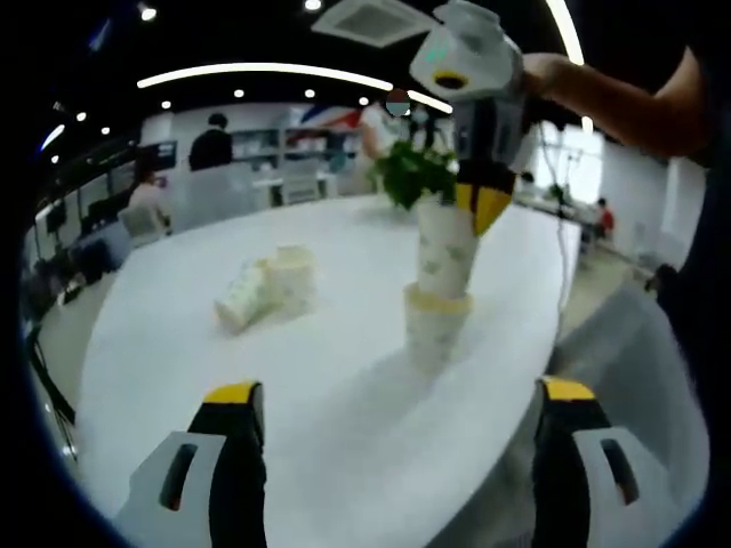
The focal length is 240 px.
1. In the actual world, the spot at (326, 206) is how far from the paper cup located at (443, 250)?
1005 mm
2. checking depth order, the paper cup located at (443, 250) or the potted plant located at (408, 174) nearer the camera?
the paper cup
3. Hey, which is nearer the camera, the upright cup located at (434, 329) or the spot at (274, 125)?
the upright cup located at (434, 329)
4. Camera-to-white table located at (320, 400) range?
225 mm
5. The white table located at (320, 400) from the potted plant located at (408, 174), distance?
689 mm
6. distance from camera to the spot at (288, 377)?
245 mm
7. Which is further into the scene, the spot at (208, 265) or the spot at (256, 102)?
the spot at (256, 102)
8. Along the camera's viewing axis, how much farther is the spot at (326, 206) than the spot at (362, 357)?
811 mm
